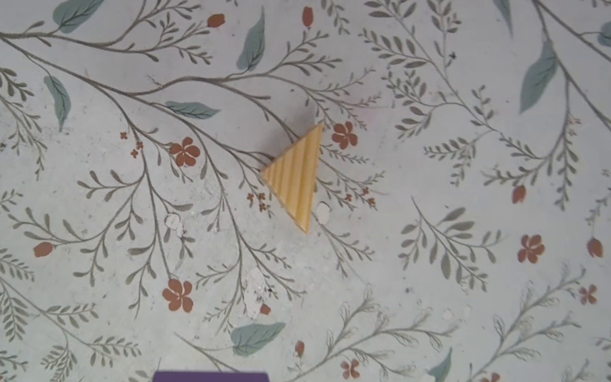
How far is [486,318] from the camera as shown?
9.95 inches

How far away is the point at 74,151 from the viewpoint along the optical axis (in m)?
0.18

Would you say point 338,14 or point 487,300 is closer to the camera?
point 338,14

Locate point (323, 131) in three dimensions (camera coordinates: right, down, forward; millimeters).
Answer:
(6, -29, 208)

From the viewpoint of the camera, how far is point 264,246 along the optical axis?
0.21 meters

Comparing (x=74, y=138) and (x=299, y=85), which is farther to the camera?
(x=299, y=85)

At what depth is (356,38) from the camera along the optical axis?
8.88 inches

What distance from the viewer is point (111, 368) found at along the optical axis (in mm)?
191

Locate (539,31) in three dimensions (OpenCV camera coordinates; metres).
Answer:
(0.125, -0.083, 0.255)

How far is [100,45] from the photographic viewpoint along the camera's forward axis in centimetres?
18.6

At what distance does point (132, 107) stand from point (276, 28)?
8.9 centimetres

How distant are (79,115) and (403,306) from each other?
213mm

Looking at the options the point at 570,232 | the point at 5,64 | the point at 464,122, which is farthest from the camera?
the point at 570,232

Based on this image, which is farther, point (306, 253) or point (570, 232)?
point (570, 232)

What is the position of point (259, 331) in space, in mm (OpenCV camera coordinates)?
(-28, 77, 215)

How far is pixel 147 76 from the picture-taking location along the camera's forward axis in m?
0.19

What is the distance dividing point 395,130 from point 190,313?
0.15 meters

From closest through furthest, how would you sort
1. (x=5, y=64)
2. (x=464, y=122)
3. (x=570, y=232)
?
(x=5, y=64) → (x=464, y=122) → (x=570, y=232)

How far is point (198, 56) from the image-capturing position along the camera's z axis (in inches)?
7.92

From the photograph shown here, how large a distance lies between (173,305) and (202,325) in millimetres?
20

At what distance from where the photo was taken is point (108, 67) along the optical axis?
0.19m

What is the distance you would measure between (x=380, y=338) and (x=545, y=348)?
4.01 inches

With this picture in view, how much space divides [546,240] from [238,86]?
0.657 ft
